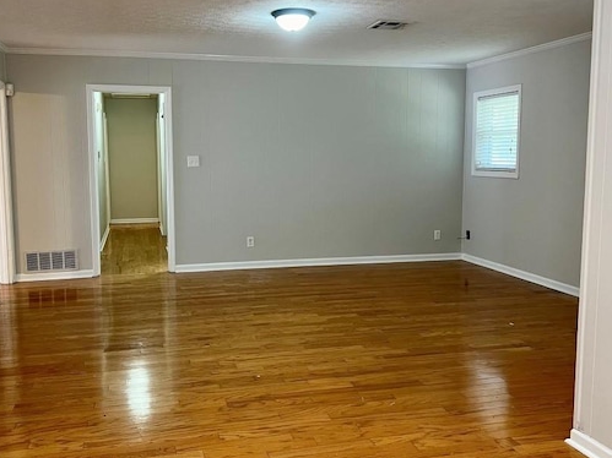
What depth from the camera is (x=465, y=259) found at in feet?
22.6

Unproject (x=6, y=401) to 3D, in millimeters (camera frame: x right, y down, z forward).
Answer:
(-1590, 915, 2919)

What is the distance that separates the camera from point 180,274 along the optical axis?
5964 mm

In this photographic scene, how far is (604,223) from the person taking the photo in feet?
7.76

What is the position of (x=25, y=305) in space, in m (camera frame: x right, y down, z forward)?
(-2.43, 0.66, 4.73)

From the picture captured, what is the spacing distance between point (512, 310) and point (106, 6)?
3.94 m

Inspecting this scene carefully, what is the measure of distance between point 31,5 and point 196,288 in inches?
112

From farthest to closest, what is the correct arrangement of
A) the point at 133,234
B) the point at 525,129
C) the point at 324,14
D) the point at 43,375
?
the point at 133,234 > the point at 525,129 > the point at 324,14 > the point at 43,375

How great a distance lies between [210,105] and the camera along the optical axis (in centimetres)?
593

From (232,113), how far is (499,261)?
336cm

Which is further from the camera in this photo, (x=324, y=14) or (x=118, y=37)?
(x=118, y=37)

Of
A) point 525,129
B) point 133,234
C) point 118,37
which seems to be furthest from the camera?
point 133,234

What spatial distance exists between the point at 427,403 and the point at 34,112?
4.63 m

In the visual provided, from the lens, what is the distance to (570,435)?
2633mm

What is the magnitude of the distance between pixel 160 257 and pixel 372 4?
4.32 m

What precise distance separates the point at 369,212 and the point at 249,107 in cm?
187

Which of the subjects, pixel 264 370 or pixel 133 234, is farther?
pixel 133 234

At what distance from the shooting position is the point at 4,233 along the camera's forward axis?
5344mm

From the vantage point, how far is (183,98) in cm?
583

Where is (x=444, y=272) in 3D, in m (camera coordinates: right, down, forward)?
(1.51, 0.47, 6.22)

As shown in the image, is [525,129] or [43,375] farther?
[525,129]

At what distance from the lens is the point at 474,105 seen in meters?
6.58

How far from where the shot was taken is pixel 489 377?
11.0 feet
